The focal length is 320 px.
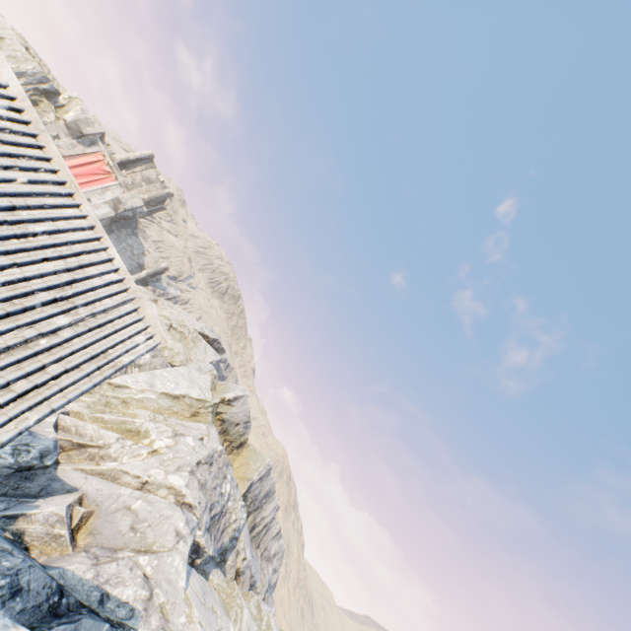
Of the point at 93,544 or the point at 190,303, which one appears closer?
the point at 93,544

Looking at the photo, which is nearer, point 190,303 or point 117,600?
point 117,600

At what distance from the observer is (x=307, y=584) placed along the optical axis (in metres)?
66.2

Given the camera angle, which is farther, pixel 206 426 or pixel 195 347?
pixel 195 347

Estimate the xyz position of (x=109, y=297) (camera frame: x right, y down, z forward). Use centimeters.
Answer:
(-340, -30, 522)

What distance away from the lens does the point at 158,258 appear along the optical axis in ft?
121

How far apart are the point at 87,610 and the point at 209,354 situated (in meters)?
29.0

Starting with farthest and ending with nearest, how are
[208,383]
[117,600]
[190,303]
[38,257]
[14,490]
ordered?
[190,303], [208,383], [14,490], [117,600], [38,257]

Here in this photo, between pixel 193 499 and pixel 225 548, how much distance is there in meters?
8.59

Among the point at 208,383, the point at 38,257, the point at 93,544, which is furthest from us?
the point at 208,383

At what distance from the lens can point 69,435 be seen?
14.8 m

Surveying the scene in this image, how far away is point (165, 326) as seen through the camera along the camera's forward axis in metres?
32.8

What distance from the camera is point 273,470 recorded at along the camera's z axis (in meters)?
71.7

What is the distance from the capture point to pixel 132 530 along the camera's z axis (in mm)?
11258

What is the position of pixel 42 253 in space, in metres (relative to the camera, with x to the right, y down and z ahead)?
(-3.85, -0.87, 4.46)

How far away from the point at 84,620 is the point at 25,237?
870 cm

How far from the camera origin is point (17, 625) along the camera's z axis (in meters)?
4.35

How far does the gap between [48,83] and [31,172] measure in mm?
40392

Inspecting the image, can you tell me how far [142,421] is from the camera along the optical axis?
16.6 m

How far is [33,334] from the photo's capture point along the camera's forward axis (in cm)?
403

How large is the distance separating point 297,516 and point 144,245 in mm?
70824

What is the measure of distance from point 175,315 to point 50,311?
33.0m

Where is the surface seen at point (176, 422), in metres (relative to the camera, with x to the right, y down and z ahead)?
(-9.86, 7.61, 22.45)
